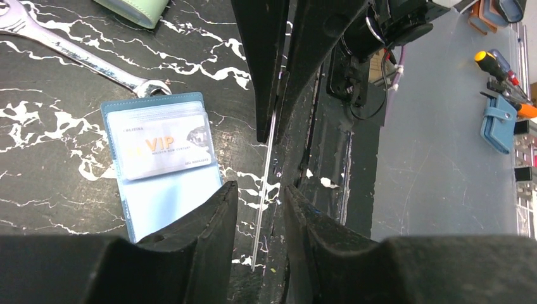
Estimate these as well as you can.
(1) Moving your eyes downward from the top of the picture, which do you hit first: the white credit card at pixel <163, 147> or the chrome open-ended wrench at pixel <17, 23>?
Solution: the chrome open-ended wrench
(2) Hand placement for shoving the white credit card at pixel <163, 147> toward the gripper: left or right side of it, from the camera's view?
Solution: left
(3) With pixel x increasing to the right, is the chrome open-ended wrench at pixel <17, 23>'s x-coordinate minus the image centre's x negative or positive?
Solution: negative
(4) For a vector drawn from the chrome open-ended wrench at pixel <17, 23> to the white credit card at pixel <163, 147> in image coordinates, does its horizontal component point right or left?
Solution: right
